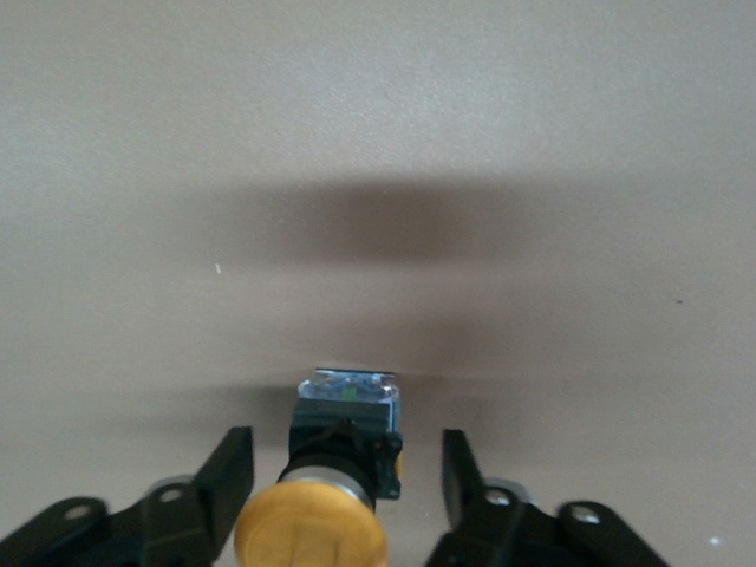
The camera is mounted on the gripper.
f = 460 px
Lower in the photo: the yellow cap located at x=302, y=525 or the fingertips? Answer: The yellow cap located at x=302, y=525.
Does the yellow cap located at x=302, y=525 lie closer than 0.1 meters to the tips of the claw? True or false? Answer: True.
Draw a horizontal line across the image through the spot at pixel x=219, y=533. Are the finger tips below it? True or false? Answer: False.
